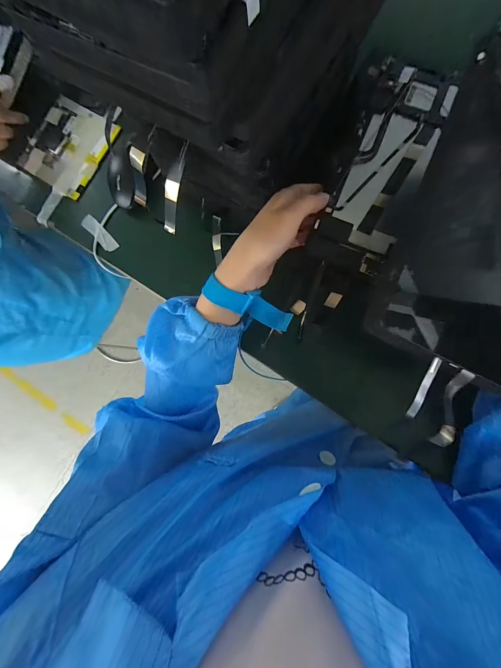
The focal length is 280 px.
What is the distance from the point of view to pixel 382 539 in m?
0.195

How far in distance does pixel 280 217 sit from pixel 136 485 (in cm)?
25.6

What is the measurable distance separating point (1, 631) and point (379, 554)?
0.724ft

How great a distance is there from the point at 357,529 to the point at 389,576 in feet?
0.097

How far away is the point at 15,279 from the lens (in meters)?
0.533

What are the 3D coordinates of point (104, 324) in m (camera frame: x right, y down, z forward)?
(-0.402, -0.026, 0.767)

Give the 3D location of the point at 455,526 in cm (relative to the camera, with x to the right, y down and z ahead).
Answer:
(15.7, 14.7, 21.4)

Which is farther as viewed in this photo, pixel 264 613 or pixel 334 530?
pixel 334 530

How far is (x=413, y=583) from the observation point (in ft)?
0.571

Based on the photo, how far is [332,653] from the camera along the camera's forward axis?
0.133m

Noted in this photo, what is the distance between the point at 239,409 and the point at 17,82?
1.007 m

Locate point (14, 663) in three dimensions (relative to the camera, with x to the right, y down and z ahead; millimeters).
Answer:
(-117, 164, 139)

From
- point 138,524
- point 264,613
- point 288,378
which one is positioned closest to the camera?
point 264,613

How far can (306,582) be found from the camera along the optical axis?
0.529 feet

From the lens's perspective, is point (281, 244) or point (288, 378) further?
point (288, 378)

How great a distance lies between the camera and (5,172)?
1.372 ft

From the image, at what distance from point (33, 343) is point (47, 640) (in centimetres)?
58.6

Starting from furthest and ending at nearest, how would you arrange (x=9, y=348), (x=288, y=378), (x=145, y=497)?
1. (x=9, y=348)
2. (x=288, y=378)
3. (x=145, y=497)

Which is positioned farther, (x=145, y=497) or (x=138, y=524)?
(x=145, y=497)

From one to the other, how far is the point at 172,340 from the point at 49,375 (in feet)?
4.008

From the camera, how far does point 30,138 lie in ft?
1.415

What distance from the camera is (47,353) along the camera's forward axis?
664 millimetres

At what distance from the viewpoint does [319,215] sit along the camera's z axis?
0.916ft
